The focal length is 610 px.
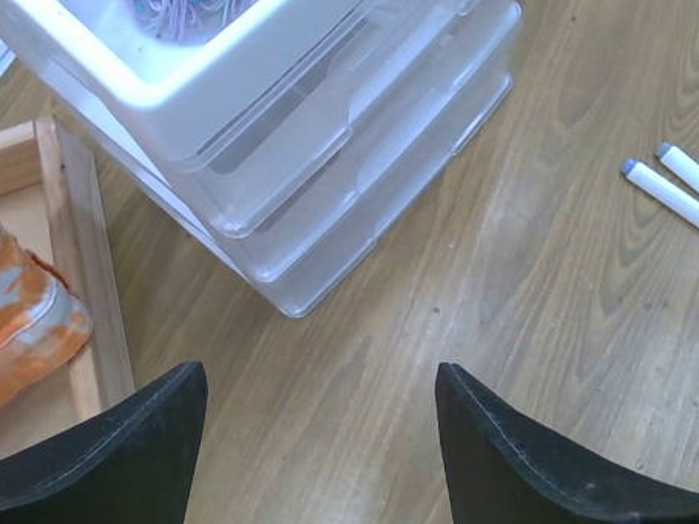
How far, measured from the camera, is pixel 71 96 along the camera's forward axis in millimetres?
309

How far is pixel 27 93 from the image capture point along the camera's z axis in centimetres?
50.9

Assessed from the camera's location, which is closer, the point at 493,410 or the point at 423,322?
the point at 493,410

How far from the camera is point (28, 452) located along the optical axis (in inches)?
3.55

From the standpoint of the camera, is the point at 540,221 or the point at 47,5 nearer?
the point at 47,5

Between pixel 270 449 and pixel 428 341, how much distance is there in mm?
121

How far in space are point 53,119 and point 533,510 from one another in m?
0.439

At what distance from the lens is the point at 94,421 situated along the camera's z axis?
0.338ft

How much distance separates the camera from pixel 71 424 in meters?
0.391

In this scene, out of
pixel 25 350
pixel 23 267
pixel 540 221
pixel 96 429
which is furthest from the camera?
pixel 540 221

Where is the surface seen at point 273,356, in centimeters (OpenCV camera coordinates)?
(-5.0, 6.3, 39.5)

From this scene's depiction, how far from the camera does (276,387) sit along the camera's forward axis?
38.7cm

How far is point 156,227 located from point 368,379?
193mm

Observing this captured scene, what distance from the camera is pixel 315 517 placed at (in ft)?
1.160

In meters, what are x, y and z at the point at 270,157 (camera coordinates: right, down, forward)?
(-0.033, -0.043, 0.257)

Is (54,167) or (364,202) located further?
(54,167)

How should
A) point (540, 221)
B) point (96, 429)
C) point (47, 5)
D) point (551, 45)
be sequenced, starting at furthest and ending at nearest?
point (551, 45) → point (540, 221) → point (47, 5) → point (96, 429)

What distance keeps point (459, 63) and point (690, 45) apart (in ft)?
0.671

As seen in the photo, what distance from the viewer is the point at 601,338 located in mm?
372

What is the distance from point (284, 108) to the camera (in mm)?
244

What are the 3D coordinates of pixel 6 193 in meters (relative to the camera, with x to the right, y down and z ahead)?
(-0.263, -0.052, 0.462)

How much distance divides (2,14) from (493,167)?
0.300m

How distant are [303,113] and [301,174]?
0.113ft
